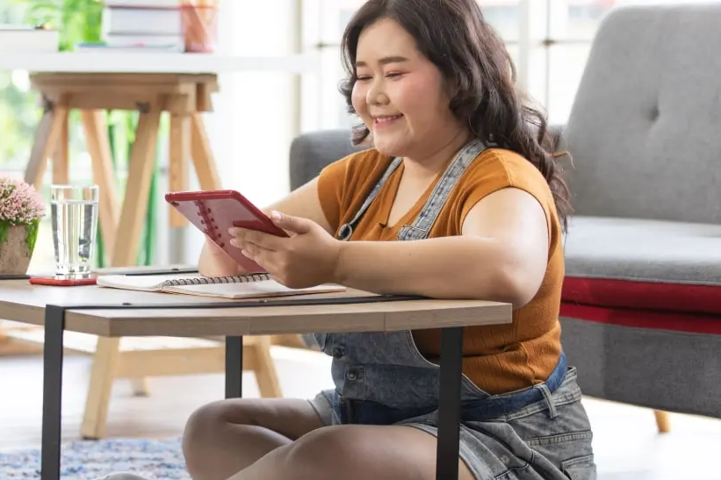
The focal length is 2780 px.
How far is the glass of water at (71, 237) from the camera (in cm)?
418.0
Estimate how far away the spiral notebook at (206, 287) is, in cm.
403.6
